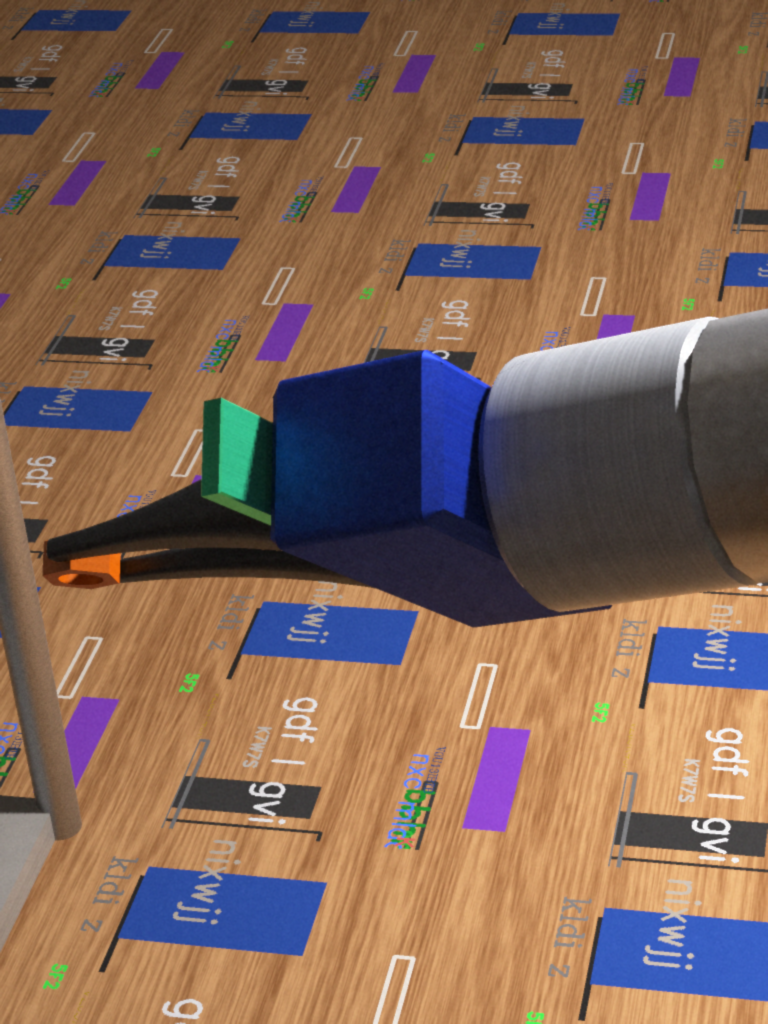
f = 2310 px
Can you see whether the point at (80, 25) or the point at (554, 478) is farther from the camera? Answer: the point at (80, 25)
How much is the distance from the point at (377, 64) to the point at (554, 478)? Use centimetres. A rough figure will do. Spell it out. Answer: one hundred twenty-one centimetres
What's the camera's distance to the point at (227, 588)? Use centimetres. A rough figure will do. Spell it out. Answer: one hundred fifteen centimetres
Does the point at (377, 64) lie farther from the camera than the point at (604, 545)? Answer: yes
